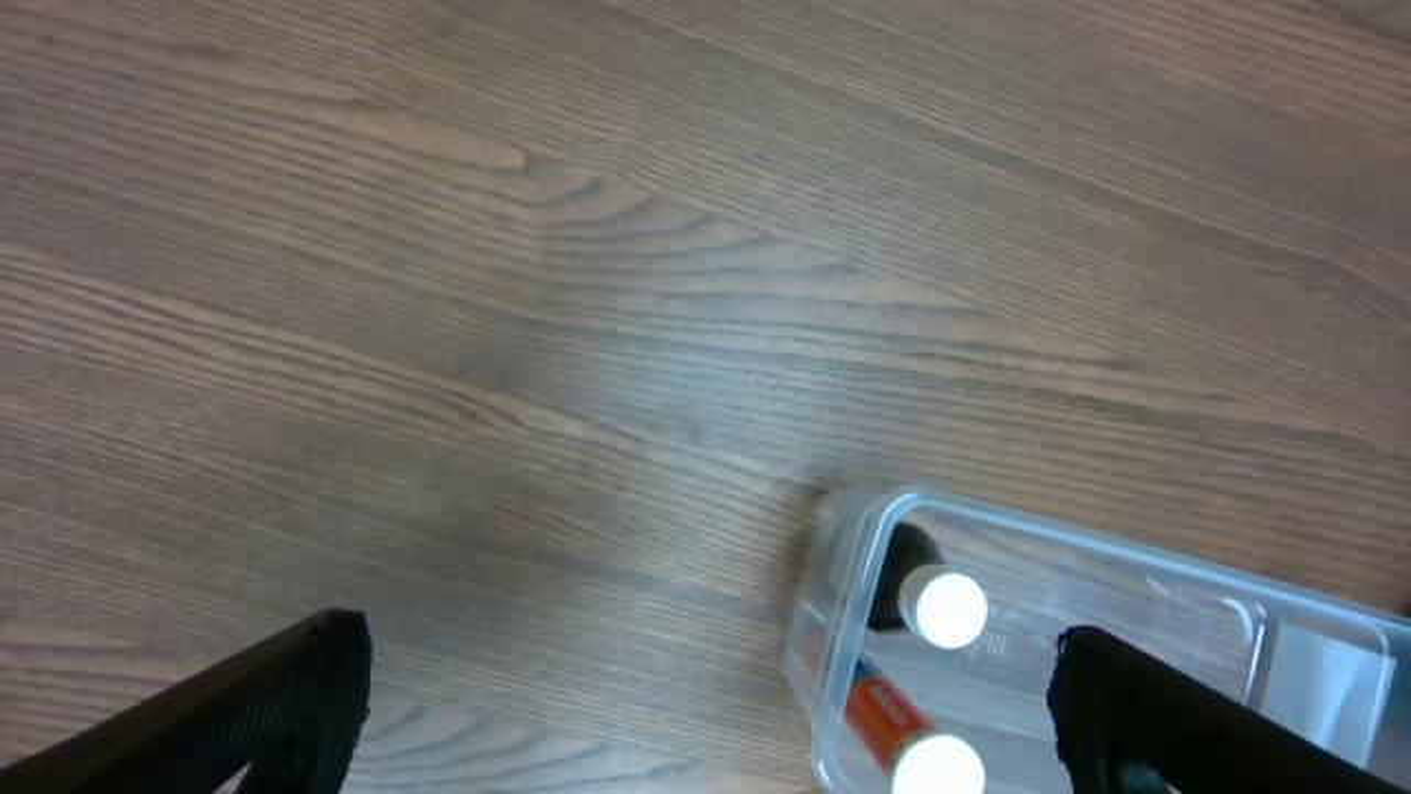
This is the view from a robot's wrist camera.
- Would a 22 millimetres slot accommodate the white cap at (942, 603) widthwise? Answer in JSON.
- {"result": false}
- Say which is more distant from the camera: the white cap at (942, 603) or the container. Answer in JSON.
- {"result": "container"}
